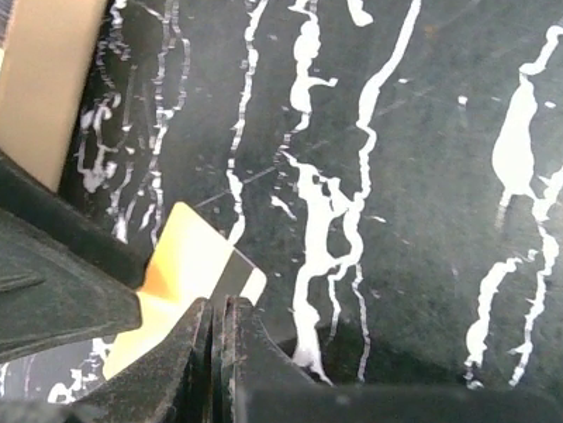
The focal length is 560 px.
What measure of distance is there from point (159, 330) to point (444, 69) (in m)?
0.14

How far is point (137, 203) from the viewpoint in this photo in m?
0.23

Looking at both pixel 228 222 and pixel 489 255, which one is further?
pixel 228 222

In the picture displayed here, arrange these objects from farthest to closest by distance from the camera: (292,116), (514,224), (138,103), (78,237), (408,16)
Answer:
(138,103) > (78,237) > (292,116) > (408,16) > (514,224)

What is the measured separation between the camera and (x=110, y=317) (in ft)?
0.58

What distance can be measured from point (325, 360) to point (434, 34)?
96 millimetres

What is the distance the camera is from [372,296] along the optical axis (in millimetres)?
157

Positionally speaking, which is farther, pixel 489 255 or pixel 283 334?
pixel 283 334

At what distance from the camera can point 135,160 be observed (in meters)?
0.23

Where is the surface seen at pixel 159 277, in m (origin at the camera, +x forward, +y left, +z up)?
(0.214, 0.048, -0.026)

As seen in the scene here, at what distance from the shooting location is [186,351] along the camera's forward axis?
9.8 cm

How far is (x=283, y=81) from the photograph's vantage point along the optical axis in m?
0.18

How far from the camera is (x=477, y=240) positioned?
0.461 feet

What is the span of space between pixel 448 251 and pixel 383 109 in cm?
4.5

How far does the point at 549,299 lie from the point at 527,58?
5.8cm

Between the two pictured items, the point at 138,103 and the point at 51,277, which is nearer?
the point at 51,277

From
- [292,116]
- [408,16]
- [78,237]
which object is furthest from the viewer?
[78,237]

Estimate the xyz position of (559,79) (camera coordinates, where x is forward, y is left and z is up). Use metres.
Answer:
(0.133, -0.064, 0.030)

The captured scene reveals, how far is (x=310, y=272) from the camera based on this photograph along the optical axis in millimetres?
170

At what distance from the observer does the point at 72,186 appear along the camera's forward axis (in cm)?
26.2

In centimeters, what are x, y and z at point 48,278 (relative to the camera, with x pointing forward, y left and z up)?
(16.9, 7.3, -2.1)

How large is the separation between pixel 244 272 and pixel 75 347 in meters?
0.11
